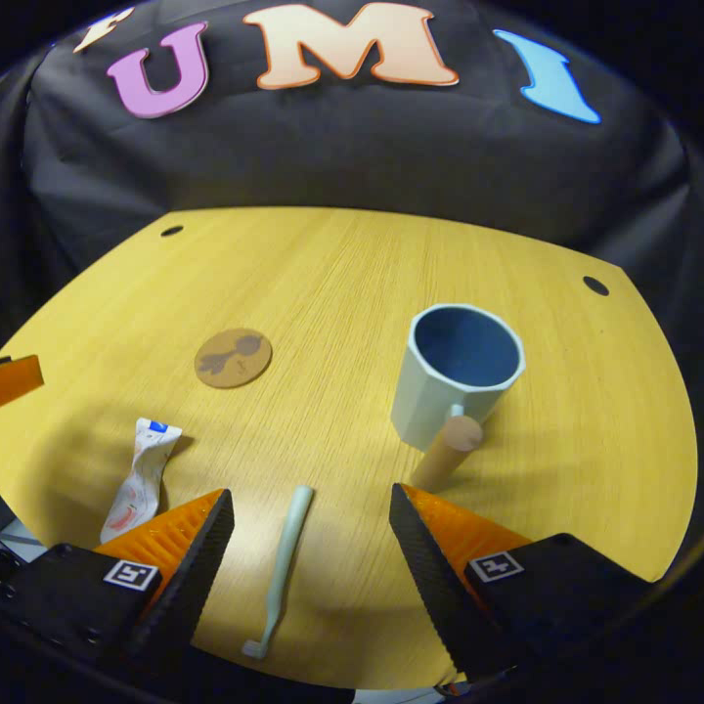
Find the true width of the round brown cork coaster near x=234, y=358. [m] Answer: 0.083 meters.
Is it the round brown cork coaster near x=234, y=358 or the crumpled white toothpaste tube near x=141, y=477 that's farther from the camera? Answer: The round brown cork coaster.
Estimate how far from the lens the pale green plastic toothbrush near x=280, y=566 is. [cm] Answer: 16.7 centimeters.
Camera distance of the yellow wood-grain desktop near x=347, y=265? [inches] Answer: 16.3 inches.
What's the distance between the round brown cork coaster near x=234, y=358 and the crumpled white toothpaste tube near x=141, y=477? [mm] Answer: 162 millimeters.
